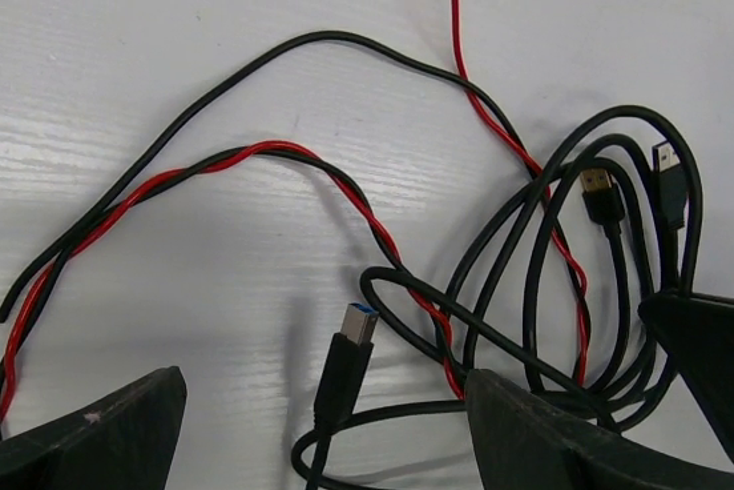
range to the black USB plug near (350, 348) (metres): 0.192
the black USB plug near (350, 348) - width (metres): 0.015
